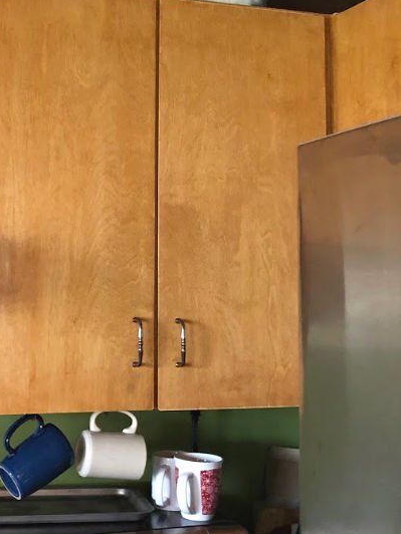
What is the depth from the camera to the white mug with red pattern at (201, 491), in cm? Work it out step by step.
Opposite edges: (198, 452), (198, 522)
True span across the line of sight ~ 13.8 cm
Apparent span = 522 - 452 = 70 px
Focal length ~ 850 px
Distance from the camera = focal length * true span / apparent span = 850 * 13.8 / 70 = 167.6 cm
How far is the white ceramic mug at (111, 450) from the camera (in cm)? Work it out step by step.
Opposite edges: (76, 448), (146, 448)
True span across the line of sight ~ 14.2 cm
Apparent span = 146 - 76 = 70 px
Distance from the camera = focal length * true span / apparent span = 850 * 14.2 / 70 = 172.4 cm
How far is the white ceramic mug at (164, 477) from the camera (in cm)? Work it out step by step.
Opposite edges: (162, 451), (165, 510)
True span across the line of sight ~ 12.1 cm
Apparent span = sqrt((165 - 162)**2 + (510 - 451)**2) = 59 px
Distance from the camera = focal length * true span / apparent span = 850 * 12.1 / 59 = 174.3 cm
